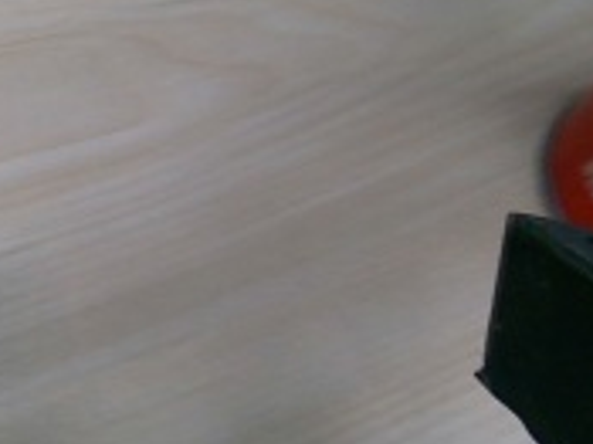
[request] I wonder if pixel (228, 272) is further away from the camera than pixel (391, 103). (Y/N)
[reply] N.
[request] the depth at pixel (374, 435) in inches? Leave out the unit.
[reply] 5.3
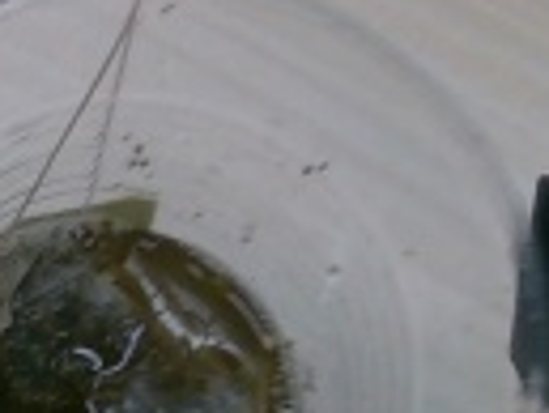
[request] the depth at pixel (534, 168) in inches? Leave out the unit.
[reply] 8.9
